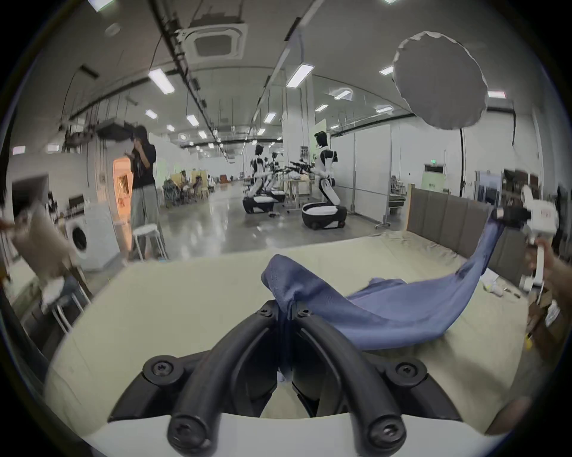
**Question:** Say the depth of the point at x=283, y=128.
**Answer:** 5.58 meters

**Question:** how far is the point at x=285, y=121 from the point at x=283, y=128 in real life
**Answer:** 0.32 meters

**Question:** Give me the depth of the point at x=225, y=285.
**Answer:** 0.60 meters

